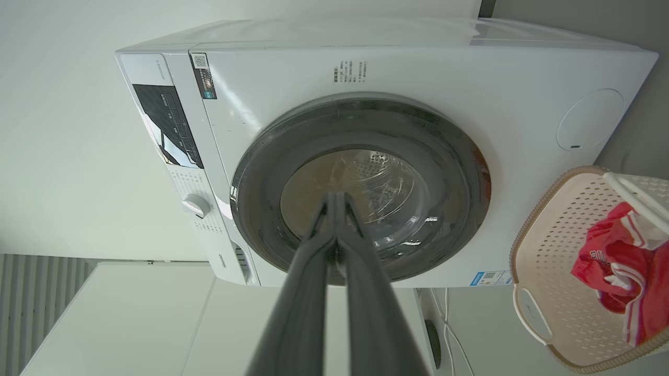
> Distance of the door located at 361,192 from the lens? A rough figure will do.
0.57 meters.
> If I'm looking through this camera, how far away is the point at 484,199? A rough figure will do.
0.47 meters.
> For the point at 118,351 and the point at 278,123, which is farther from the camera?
The point at 118,351.
